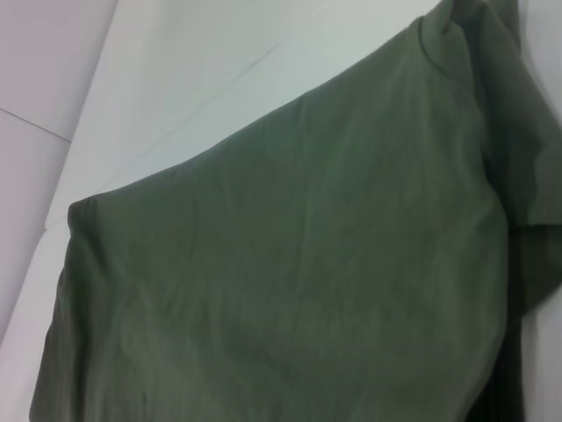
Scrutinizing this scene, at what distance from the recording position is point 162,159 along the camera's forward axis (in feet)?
1.904

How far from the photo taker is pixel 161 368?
15.18 inches

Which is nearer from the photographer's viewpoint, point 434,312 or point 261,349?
point 434,312

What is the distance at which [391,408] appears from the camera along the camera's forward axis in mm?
229

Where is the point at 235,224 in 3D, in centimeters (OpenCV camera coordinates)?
(-3.7, 0.8, 38.8)

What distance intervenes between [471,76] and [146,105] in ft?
1.747

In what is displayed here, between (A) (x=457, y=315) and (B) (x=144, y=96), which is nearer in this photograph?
(A) (x=457, y=315)

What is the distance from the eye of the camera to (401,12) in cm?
34.4

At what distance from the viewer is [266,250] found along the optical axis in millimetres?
345

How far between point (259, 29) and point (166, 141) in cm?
16.4

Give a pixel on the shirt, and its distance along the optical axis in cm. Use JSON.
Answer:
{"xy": [291, 263], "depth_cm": 31.9}

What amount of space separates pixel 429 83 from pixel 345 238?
0.091 metres

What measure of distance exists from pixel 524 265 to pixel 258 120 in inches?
10.23

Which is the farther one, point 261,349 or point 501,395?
point 261,349

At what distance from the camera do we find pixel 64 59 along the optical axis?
40.54 inches

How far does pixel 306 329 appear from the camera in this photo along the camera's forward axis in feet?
0.922

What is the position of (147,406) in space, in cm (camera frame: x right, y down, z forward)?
(-9.9, 13.7, 38.3)

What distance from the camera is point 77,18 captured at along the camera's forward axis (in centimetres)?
106.5
